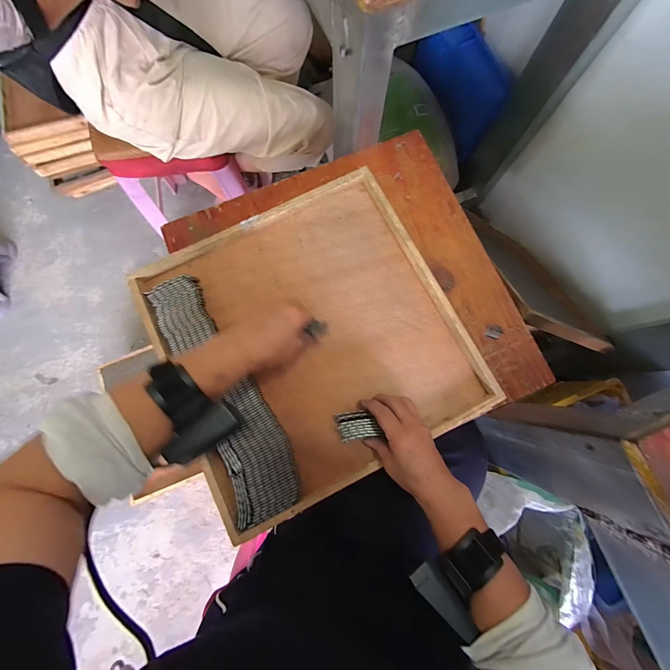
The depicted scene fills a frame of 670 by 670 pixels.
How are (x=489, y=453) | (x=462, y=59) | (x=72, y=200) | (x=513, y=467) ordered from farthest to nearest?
(x=72, y=200), (x=462, y=59), (x=489, y=453), (x=513, y=467)

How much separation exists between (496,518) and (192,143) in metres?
0.878

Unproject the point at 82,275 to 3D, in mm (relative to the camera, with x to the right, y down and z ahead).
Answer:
(-891, -211, 1026)

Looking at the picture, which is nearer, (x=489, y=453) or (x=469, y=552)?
(x=469, y=552)

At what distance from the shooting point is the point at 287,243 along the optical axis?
45.5cm

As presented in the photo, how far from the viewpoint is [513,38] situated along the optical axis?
0.700m

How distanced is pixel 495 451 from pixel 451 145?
0.857 m

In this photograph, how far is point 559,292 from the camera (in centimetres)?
83.0

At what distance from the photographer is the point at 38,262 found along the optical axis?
42.34 inches

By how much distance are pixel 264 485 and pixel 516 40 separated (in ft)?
3.577

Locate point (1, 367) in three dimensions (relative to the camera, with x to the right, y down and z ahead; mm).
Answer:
(-1124, 108, 981)

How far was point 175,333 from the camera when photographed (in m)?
0.410

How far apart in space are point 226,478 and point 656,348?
0.880m

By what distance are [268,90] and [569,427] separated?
2.454 feet

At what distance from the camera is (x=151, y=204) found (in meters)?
0.758

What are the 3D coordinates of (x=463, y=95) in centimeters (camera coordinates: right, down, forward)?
(36.5, -68.2, 82.8)

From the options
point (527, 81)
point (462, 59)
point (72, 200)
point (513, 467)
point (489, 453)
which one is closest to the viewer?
point (513, 467)

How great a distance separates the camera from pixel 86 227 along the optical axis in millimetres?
1075

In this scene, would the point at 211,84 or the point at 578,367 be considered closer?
the point at 211,84

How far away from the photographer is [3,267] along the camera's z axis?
1029 millimetres

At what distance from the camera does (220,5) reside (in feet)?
1.936

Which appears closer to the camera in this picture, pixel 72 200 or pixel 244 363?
pixel 244 363

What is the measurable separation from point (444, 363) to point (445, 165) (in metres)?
0.730
